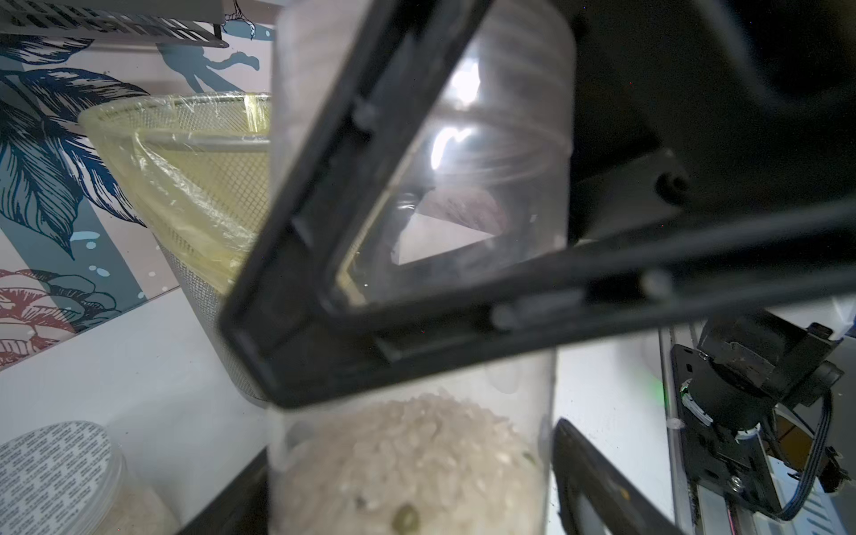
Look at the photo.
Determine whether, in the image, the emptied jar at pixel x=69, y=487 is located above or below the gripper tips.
below
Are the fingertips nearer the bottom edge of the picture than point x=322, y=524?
no
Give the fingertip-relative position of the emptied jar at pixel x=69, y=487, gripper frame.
left by 20.0 centimeters; down by 9.5 centimeters; forward by 3.5 centimeters
